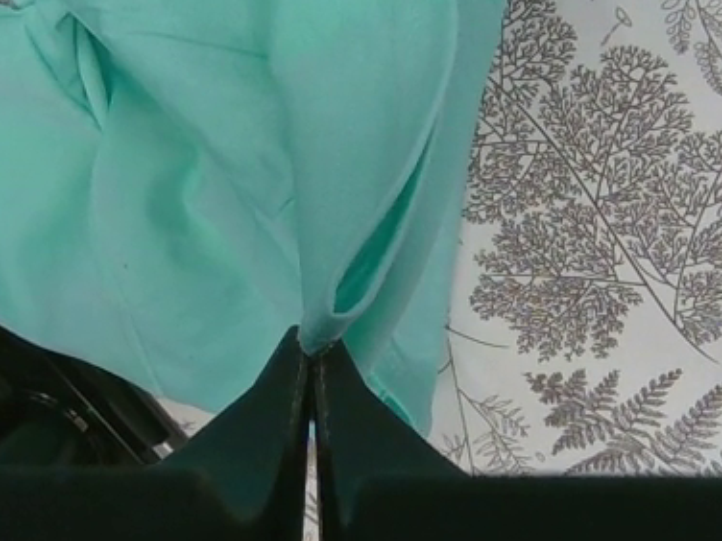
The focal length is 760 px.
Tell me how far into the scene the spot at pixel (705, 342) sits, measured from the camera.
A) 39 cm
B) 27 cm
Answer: B) 27 cm
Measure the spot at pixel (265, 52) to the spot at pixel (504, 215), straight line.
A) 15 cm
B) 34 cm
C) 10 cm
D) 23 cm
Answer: C) 10 cm
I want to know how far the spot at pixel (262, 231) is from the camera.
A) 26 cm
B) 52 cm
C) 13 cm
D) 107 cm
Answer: A) 26 cm
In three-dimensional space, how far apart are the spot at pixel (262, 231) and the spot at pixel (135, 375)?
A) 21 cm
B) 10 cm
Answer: B) 10 cm
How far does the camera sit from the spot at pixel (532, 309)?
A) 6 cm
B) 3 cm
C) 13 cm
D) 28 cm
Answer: D) 28 cm
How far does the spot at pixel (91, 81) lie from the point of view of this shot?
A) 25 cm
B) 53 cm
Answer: A) 25 cm
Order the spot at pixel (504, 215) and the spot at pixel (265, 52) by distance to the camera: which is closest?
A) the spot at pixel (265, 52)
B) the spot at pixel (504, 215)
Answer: A) the spot at pixel (265, 52)
